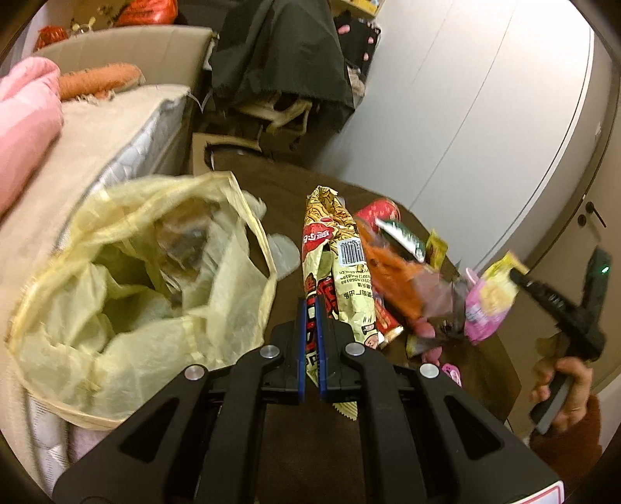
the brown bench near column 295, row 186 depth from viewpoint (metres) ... 0.42
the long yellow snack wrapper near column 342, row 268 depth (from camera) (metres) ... 0.14
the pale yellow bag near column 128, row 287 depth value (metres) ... 0.24
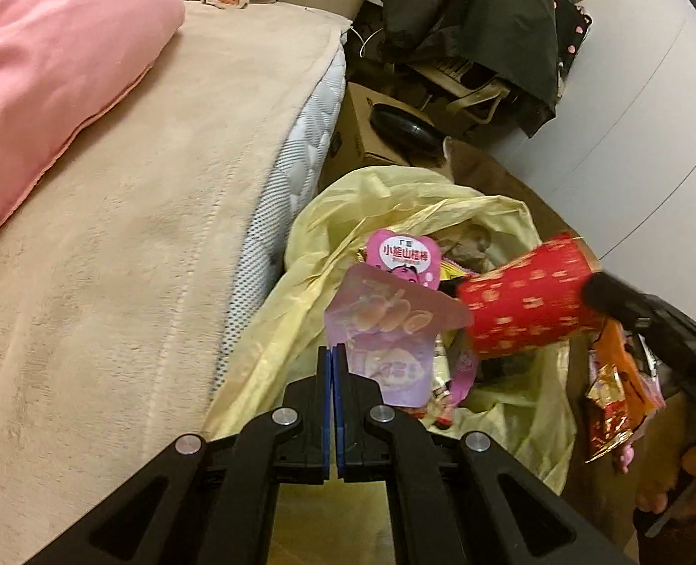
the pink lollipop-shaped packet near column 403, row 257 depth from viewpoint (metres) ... 0.17
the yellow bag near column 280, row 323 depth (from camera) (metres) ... 0.14
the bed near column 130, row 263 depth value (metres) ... 0.12
